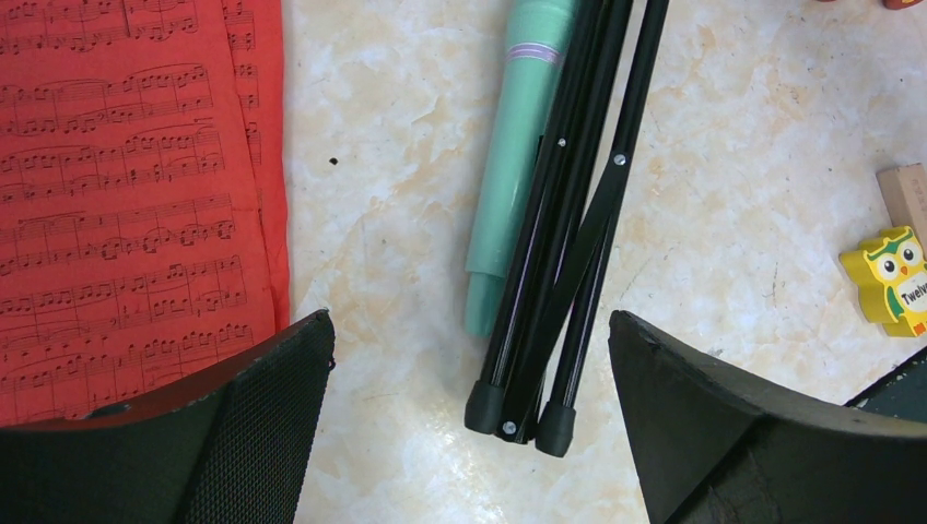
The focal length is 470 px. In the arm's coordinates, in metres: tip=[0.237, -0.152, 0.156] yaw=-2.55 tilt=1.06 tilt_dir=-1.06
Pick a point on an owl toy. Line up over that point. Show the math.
Owl toy: pixel (887, 268)
Going straight down, the gripper lands at: (435, 335)
Offset right in the picture: about 0.312 m
Offset up in the picture: about 0.048 m
Picture right, in the arm's axes = (cos(yaw), sin(yaw)) = (cos(-2.55), sin(-2.55)) = (-0.830, -0.558)
Picture up, in the arm's axes = (-sin(yaw), cos(yaw)) = (0.558, -0.830)
Move = offset right * picture right + offset up * picture up = 0.312 * (-0.830, -0.558) + 0.048 * (0.558, -0.830) = (-0.232, -0.214) m
Goal = tip + move = (0.237, -0.152) + (-0.232, -0.214) = (0.005, -0.366) m
Length of the move = sqrt((-0.232)^2 + (-0.214)^2) = 0.316 m
Lined up to begin with (within 0.02 m)? 0.316 >= 0.02, so no
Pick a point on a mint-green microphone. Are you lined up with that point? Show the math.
Mint-green microphone: pixel (539, 46)
Going straight down, the gripper lands at: (435, 335)
Offset right in the picture: about 0.056 m
Offset up in the picture: about 0.171 m
Picture right, in the arm's axes = (cos(yaw), sin(yaw)) = (cos(-2.55), sin(-2.55)) = (-0.830, -0.558)
Picture up, in the arm's axes = (-sin(yaw), cos(yaw)) = (0.558, -0.830)
Move = offset right * picture right + offset up * picture up = 0.056 * (-0.830, -0.558) + 0.171 * (0.558, -0.830) = (0.049, -0.173) m
Goal = tip + move = (0.237, -0.152) + (0.049, -0.173) = (0.286, -0.325) m
Length of the move = sqrt(0.049^2 + (-0.173)^2) = 0.180 m
Lined up (within 0.02 m)? 0.180 >= 0.02, so no
